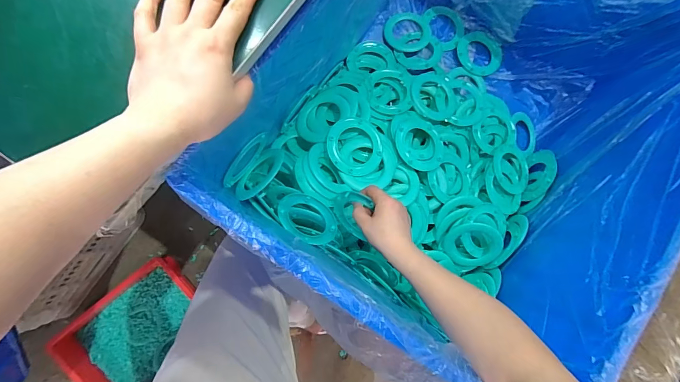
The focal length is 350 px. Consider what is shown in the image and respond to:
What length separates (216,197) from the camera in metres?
0.356

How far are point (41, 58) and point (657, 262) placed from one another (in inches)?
26.40

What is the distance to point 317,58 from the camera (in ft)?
1.745

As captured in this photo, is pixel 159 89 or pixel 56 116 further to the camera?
pixel 56 116

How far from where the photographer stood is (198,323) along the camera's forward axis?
0.464 meters

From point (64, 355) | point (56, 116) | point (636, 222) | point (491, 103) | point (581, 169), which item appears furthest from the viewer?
point (64, 355)

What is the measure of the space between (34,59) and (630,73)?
92.8cm

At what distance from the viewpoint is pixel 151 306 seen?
3.086 feet

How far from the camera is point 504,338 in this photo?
0.347 meters

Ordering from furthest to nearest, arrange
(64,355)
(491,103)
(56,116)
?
1. (64,355)
2. (491,103)
3. (56,116)

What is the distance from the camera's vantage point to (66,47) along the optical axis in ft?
0.960

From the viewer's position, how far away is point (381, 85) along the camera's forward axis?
0.721 meters

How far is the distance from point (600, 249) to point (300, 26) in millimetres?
508

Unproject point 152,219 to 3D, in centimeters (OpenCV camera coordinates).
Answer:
(-53.5, 7.9, 98.4)

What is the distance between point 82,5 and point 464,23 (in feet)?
2.525

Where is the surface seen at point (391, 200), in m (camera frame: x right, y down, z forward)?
(0.072, 0.013, 0.490)

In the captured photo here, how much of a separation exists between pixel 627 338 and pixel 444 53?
25.11 inches

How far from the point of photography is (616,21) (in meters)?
0.627

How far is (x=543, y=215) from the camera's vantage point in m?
0.644

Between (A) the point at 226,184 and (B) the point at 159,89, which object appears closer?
(B) the point at 159,89

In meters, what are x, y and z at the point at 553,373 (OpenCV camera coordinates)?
(0.196, 0.167, 0.321)

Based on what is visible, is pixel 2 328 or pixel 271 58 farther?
pixel 271 58

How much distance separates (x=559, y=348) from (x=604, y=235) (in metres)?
0.180
